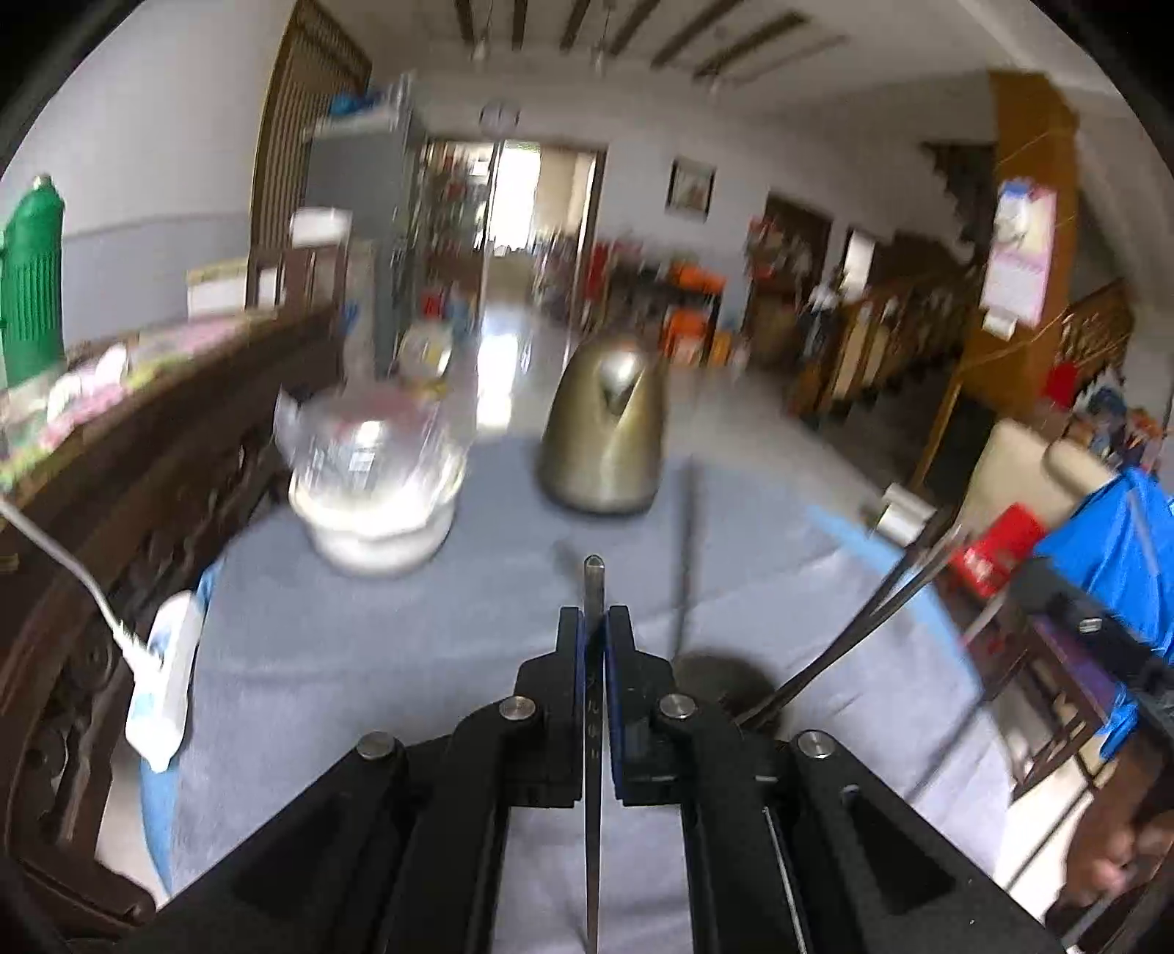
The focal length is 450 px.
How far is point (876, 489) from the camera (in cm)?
218.3
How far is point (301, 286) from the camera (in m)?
1.112
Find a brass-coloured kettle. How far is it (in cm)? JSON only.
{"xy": [601, 455], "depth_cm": 49.6}
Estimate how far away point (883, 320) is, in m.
2.554
